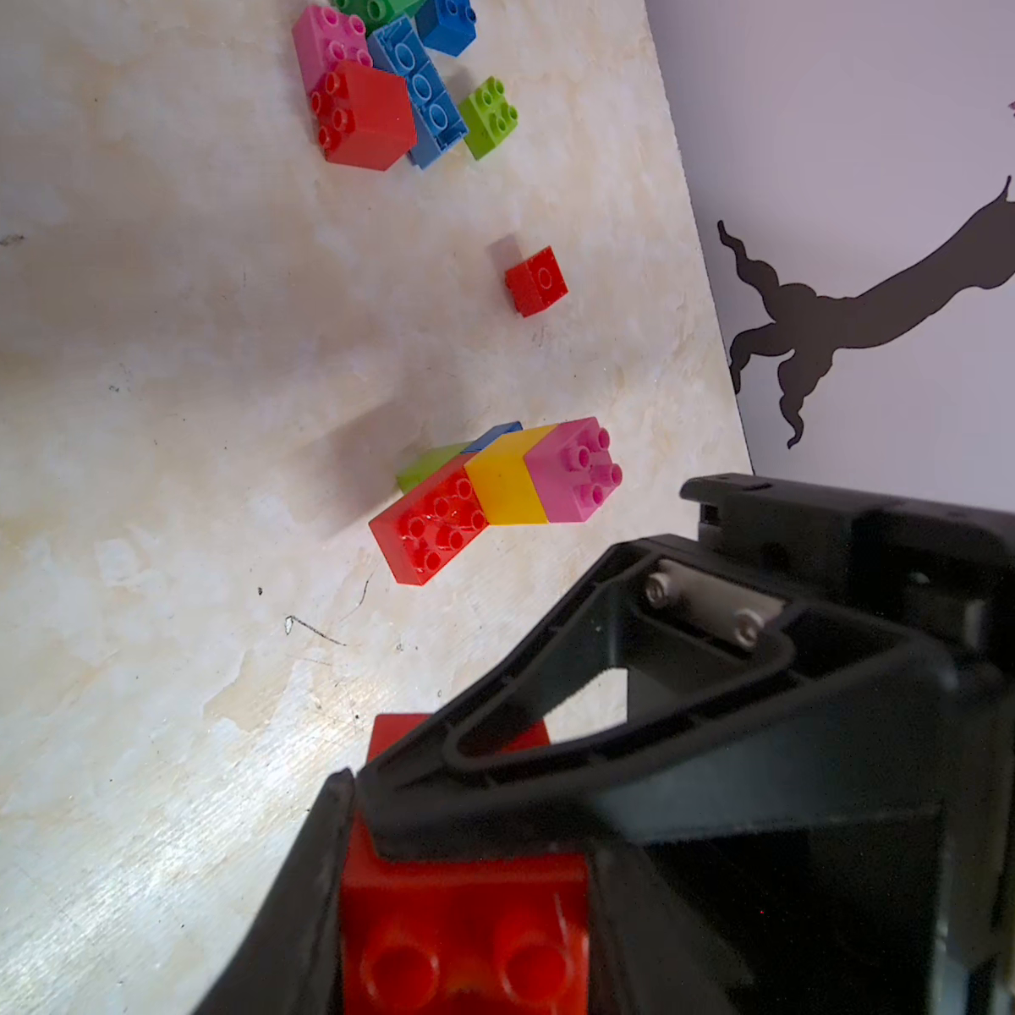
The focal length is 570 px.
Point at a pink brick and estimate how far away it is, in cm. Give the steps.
Pixel: (331, 40)
Edges: (297, 53), (365, 37)
Span in pixels = √((365 − 297)² + (53 − 37)²) = 70 px
True span ≈ 3.6 cm
Distance = focal length × true span / span in pixels = 570 × 3.6 / 70 = 29.3 cm
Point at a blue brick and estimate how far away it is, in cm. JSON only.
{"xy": [399, 54], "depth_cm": 31.6}
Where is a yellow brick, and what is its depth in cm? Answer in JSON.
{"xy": [501, 477], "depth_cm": 25.5}
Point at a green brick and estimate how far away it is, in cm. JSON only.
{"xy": [489, 114], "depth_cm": 35.7}
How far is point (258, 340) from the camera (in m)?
0.269
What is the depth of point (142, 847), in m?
0.223
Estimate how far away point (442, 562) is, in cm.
25.9
